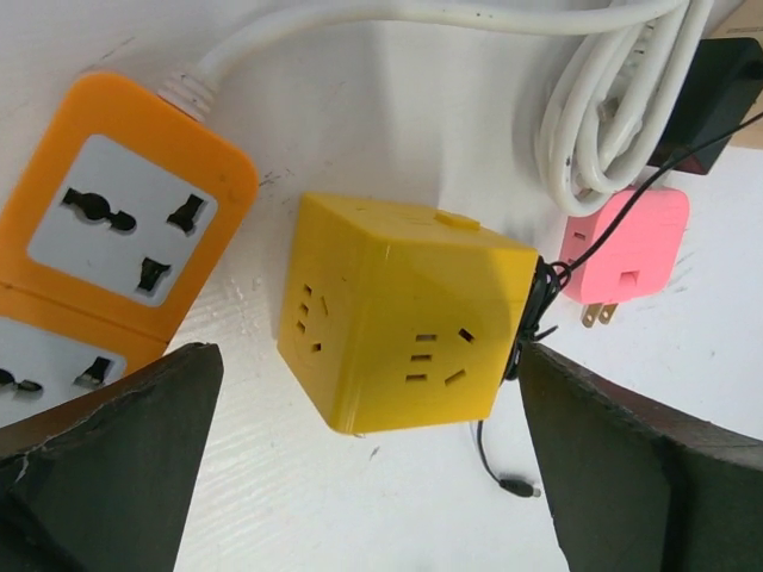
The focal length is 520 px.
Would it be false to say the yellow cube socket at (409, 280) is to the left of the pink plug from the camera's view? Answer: no
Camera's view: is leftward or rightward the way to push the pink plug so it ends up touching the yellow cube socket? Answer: leftward
